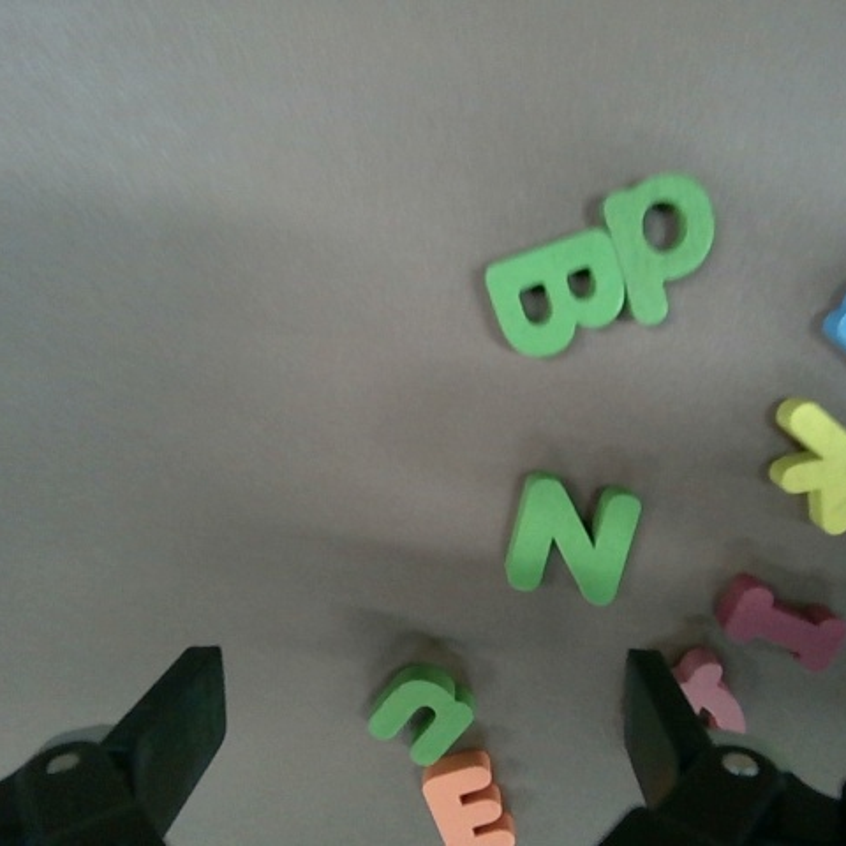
fingertips to the small green letter at x=550, y=520, forward component along the gripper's axis only, in m? Just the number.
Answer: 0.014
How far sideways must you move the gripper to be aligned with the small green letter at x=550, y=520, in m? Just the number. Count left as positive.
Answer: -0.032
Give the vertical distance between the gripper's pointing direction and the small green letter at x=550, y=520 in the hand-mounted camera view. Report lengths in m. Just the number. Count up as positive.
Answer: 0.038
